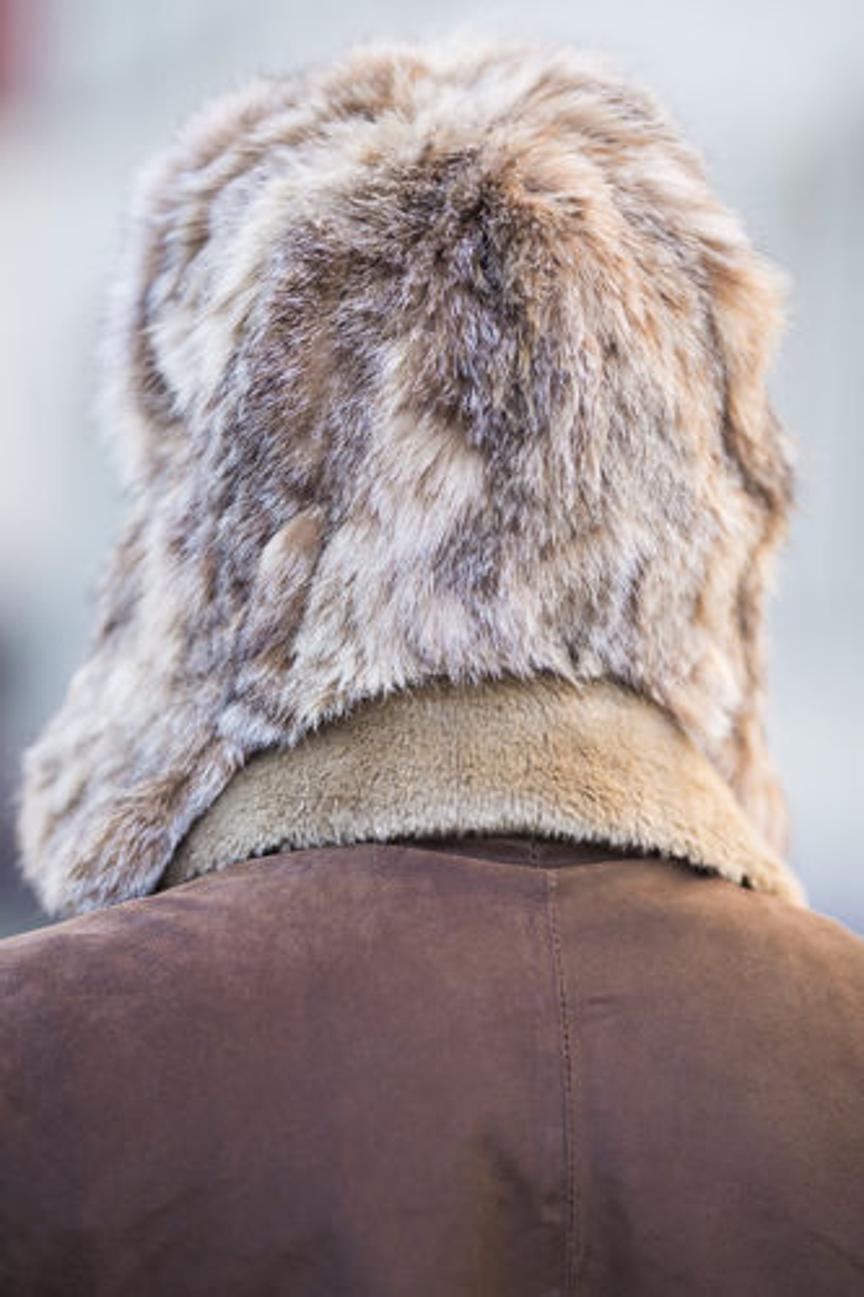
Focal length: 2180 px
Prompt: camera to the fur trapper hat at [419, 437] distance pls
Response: 0.817 metres.

